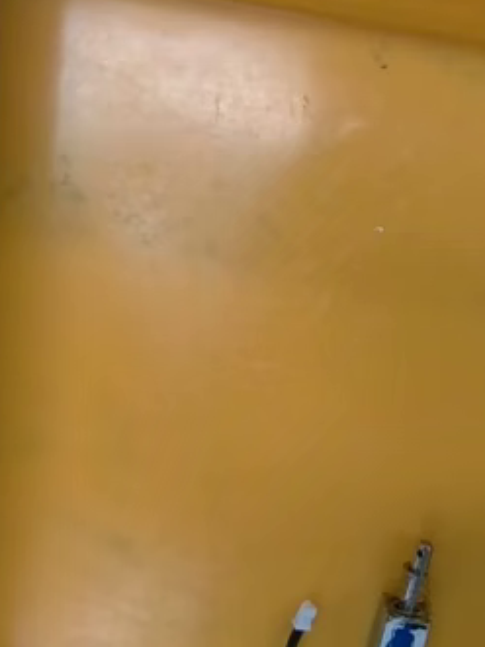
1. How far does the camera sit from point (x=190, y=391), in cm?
About 24.0 centimeters.
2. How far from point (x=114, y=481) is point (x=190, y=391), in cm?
Roughly 3.9 centimeters in a straight line.
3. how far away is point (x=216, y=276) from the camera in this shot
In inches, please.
It's 9.2 inches away.
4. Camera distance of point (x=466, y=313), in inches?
It's roughly 8.9 inches from the lens.
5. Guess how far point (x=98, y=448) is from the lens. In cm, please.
It's roughly 24.6 centimeters from the lens.
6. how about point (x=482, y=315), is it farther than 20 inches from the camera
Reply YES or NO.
NO
